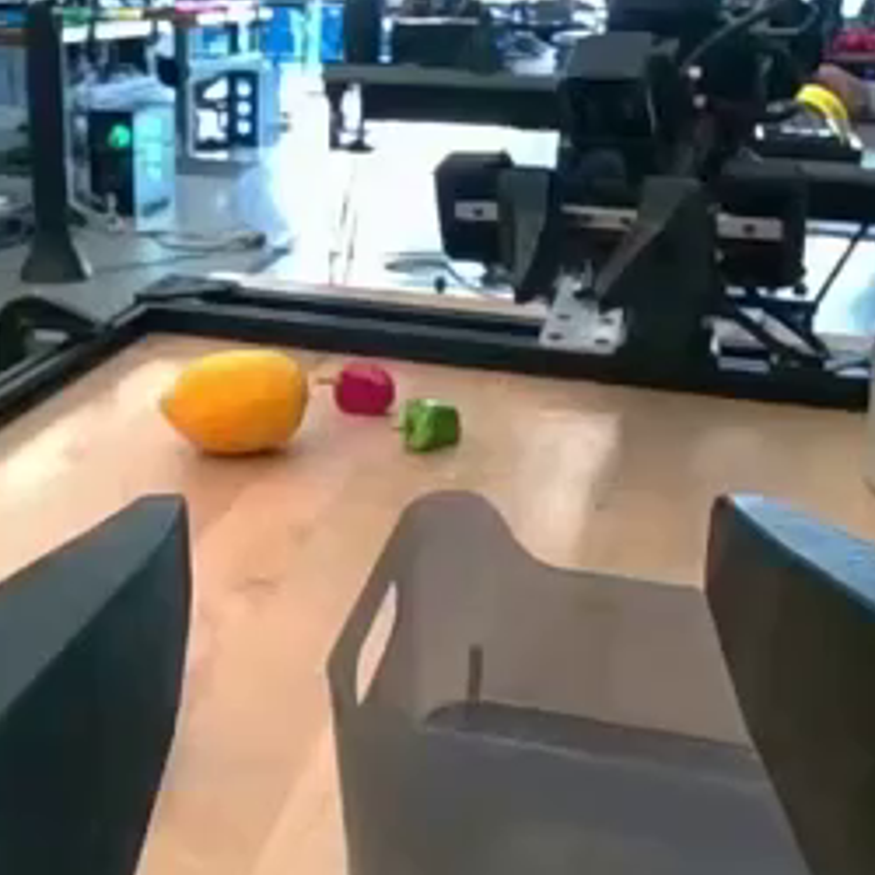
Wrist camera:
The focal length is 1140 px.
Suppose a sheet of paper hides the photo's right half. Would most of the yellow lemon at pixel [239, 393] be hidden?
No

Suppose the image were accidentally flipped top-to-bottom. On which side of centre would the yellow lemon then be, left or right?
Left

